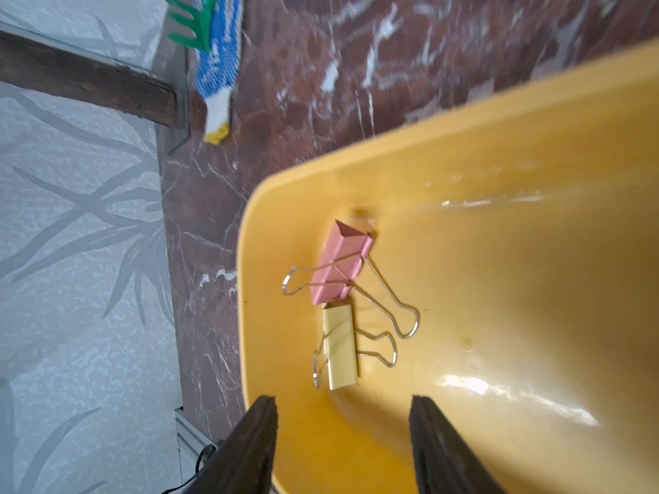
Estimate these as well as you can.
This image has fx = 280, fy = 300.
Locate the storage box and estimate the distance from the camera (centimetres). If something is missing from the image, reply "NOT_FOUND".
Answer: (250,240), 17.6 centimeters
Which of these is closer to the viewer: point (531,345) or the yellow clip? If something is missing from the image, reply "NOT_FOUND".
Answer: Point (531,345).
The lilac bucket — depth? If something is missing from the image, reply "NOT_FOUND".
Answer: NOT_FOUND
